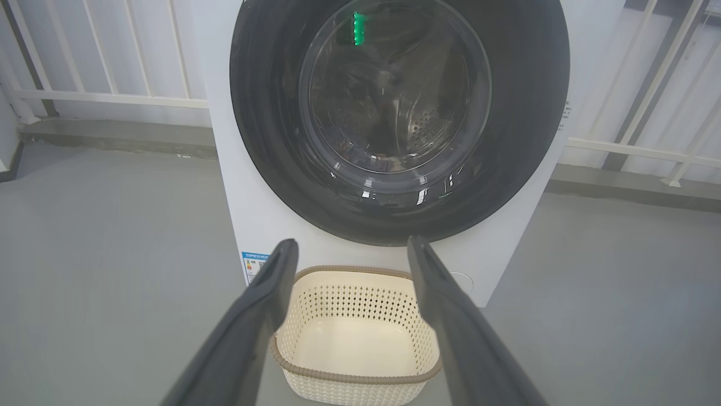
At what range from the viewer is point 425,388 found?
0.480 m

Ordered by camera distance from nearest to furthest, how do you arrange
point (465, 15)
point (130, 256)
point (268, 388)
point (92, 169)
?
point (465, 15) → point (268, 388) → point (130, 256) → point (92, 169)

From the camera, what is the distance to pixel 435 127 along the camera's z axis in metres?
0.460

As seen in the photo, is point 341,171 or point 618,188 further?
point 618,188

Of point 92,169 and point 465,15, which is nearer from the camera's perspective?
point 465,15

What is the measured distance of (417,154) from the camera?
19.08 inches

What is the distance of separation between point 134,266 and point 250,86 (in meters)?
0.601

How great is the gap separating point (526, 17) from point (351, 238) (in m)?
0.406

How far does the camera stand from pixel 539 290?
726 millimetres

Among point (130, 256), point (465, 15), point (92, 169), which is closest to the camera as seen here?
point (465, 15)

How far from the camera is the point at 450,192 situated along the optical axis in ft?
1.491

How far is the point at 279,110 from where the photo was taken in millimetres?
421

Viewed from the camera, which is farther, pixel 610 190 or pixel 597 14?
pixel 610 190

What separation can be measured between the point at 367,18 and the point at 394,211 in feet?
0.969

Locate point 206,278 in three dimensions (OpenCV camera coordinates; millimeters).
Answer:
(-377, 203, 674)

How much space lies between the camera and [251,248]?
578mm

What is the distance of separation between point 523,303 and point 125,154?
1.531 m

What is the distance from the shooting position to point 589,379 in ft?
1.663

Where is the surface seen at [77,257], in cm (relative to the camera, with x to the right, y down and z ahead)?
(-72.3, 15.5, 67.3)

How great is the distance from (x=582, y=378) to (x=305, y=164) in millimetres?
666

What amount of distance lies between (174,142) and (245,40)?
0.972m

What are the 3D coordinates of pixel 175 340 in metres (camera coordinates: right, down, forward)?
(-0.363, 0.284, 0.531)

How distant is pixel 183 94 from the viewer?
1109 millimetres
